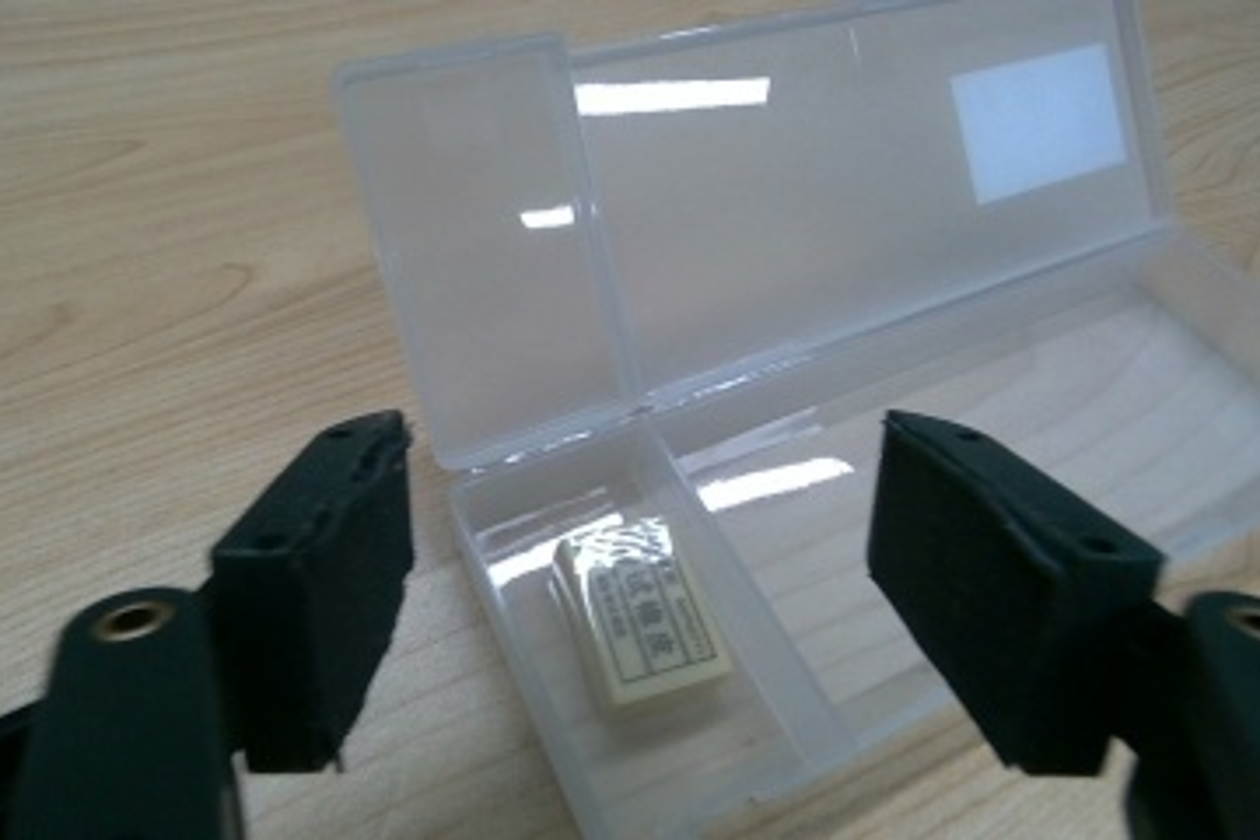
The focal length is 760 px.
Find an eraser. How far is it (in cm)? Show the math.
Position in the image: (645, 631)
Edge pixels: (612, 526), (669, 699)
Apparent span = √((669 - 612)² + (699 - 526)²) = 182 px
Actual span ≈ 3.5 cm
Distance = focal length × actual span / apparent span = 760 × 3.5 / 182 = 14.6 cm
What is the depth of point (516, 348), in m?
0.143
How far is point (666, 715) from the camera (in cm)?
13.8
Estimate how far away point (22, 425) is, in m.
0.160
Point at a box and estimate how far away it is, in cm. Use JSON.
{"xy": [750, 232], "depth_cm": 16.2}
